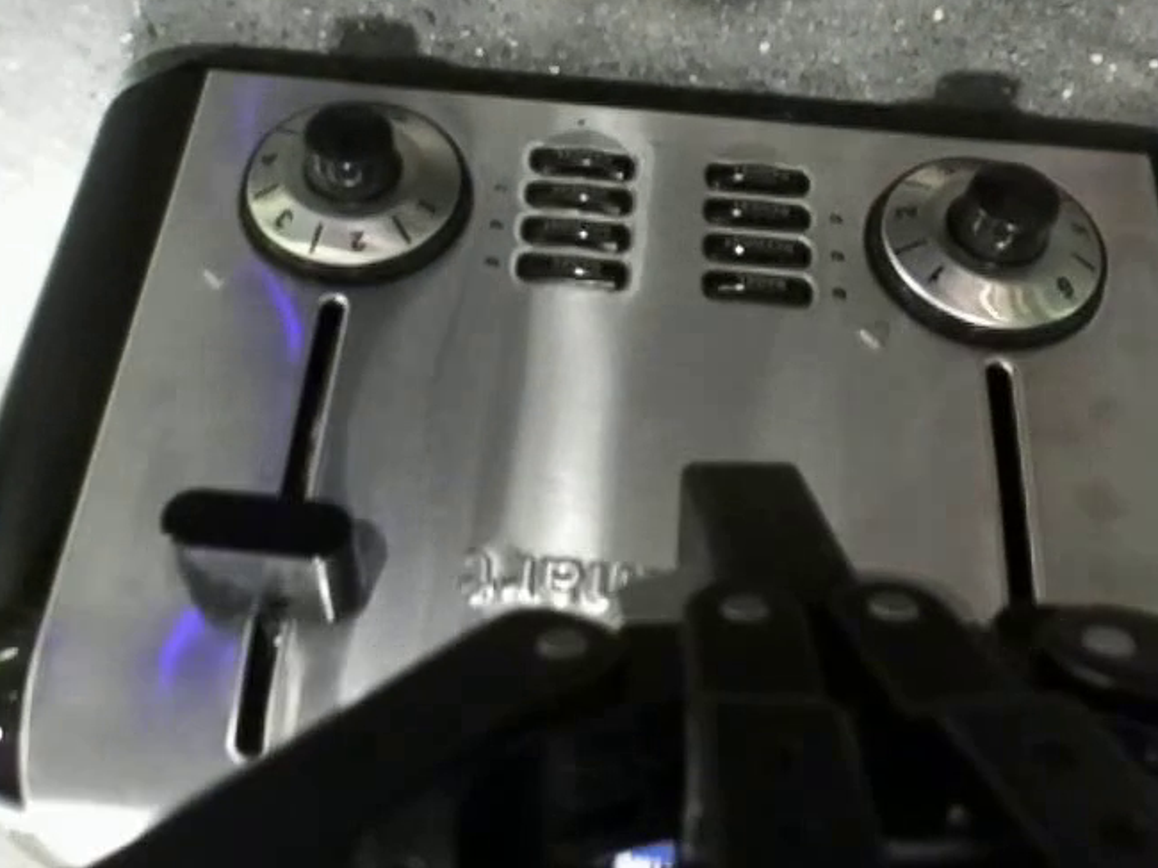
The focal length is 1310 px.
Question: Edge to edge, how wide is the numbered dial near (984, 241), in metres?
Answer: 0.053 metres

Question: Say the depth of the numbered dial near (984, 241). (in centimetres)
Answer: 28.6 centimetres

